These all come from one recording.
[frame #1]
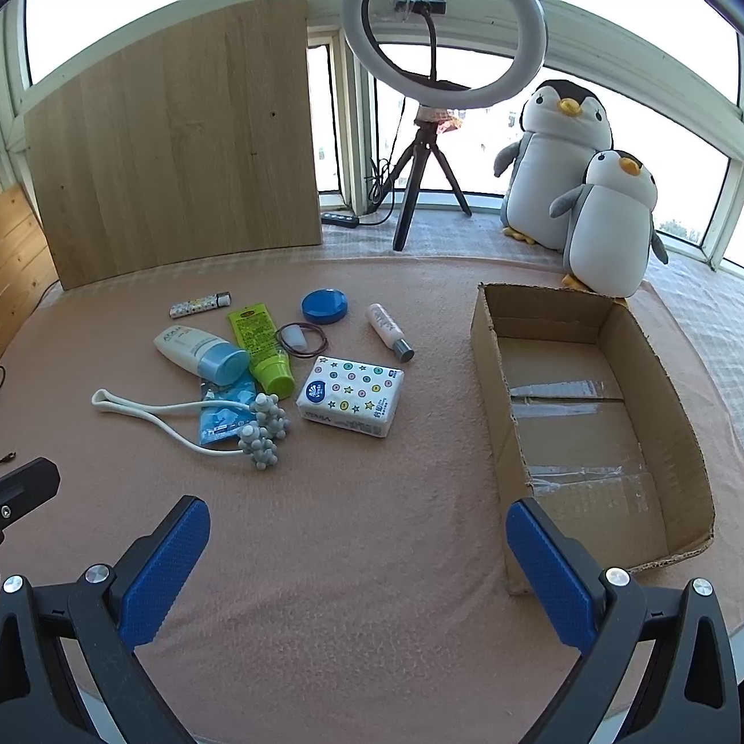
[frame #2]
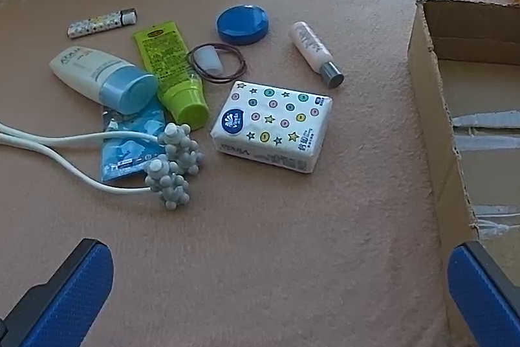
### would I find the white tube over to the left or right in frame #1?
left

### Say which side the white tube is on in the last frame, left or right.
left

